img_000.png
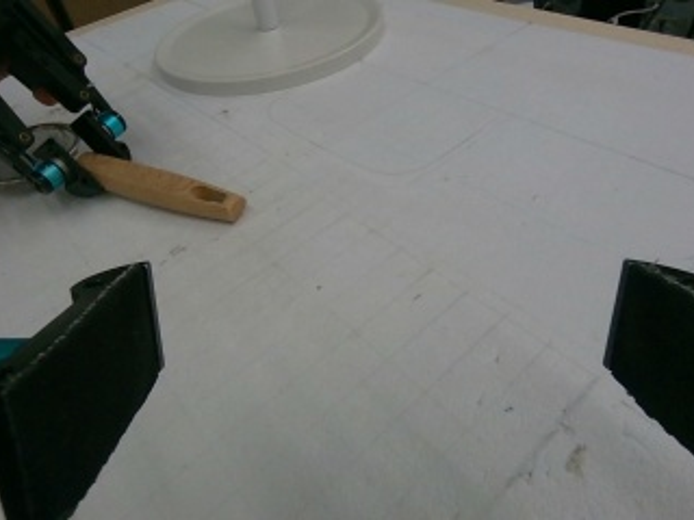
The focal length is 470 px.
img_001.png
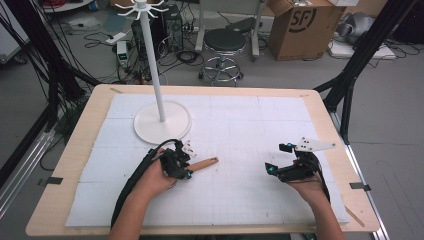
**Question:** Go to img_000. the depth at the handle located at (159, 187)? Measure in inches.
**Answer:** 10.4

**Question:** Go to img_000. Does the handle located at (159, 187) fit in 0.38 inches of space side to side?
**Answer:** nope

